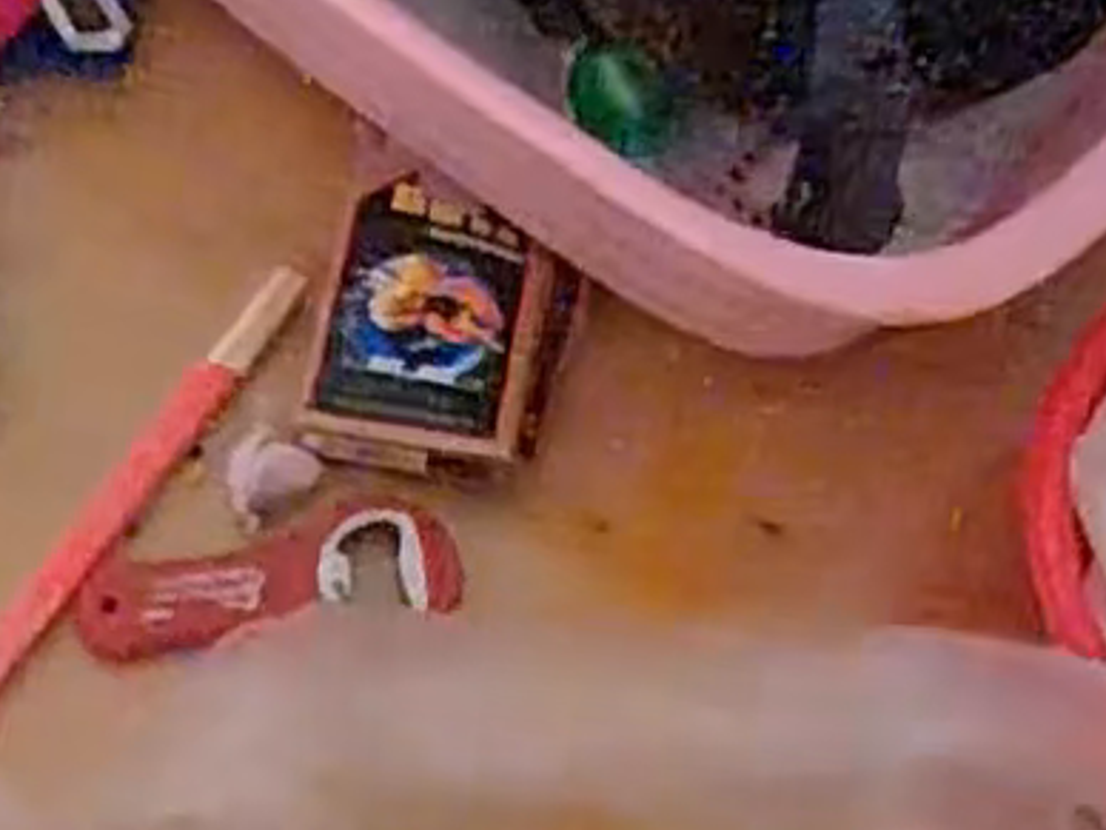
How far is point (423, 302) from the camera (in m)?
0.475
